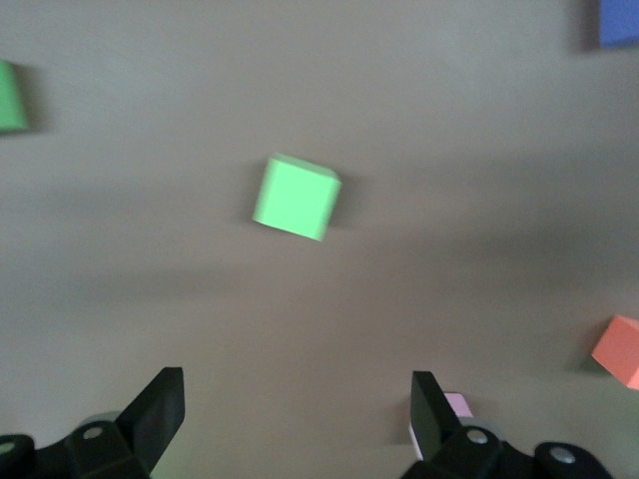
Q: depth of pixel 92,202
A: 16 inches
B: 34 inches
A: A
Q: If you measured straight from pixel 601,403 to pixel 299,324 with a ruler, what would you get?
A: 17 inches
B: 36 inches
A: A
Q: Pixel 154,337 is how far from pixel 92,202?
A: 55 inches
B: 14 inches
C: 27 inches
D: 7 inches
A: D
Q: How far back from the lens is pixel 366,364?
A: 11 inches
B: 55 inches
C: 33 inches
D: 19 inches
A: D
